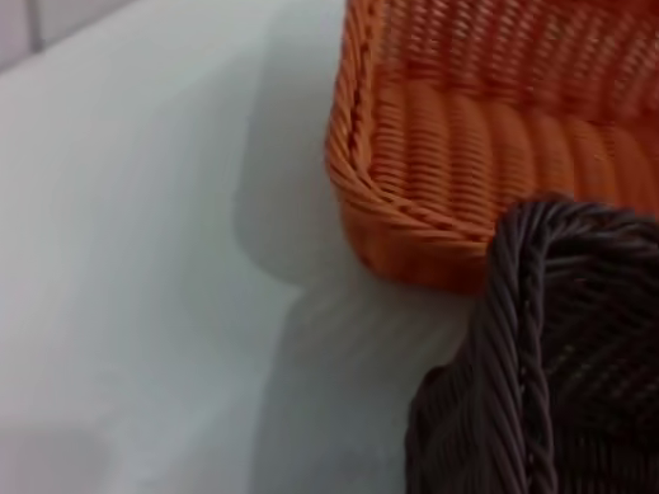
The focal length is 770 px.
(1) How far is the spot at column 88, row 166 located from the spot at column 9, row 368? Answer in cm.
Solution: 12.1
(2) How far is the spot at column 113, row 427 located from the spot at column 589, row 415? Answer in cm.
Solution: 20.6
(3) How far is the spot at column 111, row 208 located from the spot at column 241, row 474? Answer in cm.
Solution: 14.8
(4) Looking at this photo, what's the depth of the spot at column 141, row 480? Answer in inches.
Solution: 12.0
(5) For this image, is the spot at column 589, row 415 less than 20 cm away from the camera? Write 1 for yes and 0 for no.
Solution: 0
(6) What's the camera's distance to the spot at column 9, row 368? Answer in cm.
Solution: 32.1
